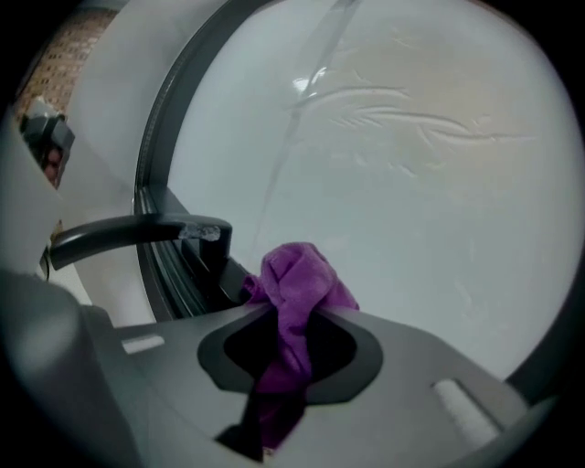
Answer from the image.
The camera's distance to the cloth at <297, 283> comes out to 8.9 centimetres.
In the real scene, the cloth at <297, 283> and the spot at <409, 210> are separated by 9.8 centimetres, point to point.
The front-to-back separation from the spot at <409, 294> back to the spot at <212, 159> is 10.4 centimetres.
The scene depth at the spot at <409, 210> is 8.5 centimetres.
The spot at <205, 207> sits 20.2 centimetres from the camera.
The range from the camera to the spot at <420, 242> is 8.2 centimetres.
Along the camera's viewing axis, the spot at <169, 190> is 28.5 centimetres out.
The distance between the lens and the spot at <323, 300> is 8.8 centimetres.
